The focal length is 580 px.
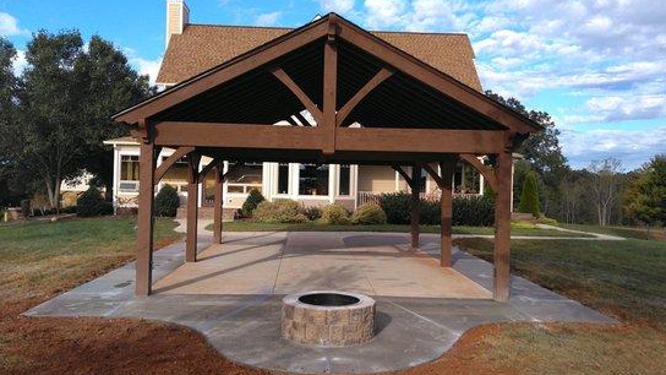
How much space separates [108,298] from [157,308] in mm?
1046

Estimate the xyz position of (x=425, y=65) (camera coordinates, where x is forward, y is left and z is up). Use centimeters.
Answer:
(830, -132, 174)

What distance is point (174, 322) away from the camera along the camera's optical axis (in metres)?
7.00

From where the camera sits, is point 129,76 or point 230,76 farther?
point 129,76

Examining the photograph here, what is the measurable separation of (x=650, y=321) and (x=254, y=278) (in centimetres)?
612

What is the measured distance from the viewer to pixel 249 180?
90.9 feet

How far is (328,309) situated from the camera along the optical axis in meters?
6.28

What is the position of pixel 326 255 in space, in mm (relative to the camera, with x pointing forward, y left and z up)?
(13429, 155, -1564)

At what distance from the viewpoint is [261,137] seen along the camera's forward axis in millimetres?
8331

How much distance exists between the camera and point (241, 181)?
27.6m

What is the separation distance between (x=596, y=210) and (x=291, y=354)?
48406 millimetres

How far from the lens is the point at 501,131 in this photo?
8.73 metres

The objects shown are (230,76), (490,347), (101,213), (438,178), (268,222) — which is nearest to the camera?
(490,347)

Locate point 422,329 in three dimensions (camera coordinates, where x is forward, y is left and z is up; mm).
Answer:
(7023, -1082, -1699)

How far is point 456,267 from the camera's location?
12213mm

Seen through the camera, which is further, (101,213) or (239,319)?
(101,213)

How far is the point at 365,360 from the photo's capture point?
5.77 metres

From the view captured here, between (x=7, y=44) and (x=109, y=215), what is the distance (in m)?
14.1

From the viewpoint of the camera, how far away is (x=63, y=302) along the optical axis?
8023mm

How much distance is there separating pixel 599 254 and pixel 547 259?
246 cm

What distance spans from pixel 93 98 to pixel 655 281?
2897 centimetres

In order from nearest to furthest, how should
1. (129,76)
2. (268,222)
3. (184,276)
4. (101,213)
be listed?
1. (184,276)
2. (268,222)
3. (101,213)
4. (129,76)

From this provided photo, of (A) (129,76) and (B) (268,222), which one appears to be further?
(A) (129,76)
